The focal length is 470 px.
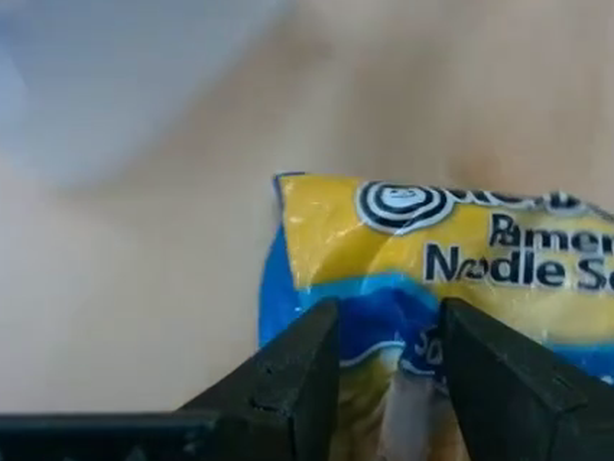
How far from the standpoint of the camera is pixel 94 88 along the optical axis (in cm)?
14.8

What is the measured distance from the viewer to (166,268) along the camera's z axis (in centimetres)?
12.8

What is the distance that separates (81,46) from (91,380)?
102 millimetres

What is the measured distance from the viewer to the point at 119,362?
11.8 cm

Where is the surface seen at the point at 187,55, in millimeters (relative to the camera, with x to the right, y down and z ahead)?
(-38, -56, 154)

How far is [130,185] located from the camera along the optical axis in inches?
5.36

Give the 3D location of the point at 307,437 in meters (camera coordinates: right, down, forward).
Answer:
(0.000, 0.029, 0.066)

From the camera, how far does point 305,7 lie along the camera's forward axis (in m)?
0.165

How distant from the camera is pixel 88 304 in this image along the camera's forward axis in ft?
0.404

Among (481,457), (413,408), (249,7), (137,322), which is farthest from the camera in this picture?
(249,7)

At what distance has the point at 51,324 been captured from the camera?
12.1cm

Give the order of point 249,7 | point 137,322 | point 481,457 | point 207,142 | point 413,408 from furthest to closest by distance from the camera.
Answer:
point 249,7 → point 207,142 → point 137,322 → point 413,408 → point 481,457

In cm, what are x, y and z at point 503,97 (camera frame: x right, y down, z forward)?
(6.8, -4.6, 15.6)

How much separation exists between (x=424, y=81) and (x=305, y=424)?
0.415ft

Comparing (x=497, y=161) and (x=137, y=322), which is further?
(x=497, y=161)

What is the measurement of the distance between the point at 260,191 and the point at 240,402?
0.083m

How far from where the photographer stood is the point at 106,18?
15.8cm

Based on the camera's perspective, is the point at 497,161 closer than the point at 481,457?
No

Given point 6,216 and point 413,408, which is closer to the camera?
point 413,408

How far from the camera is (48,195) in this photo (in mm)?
134

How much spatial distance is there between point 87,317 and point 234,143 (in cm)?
6.2
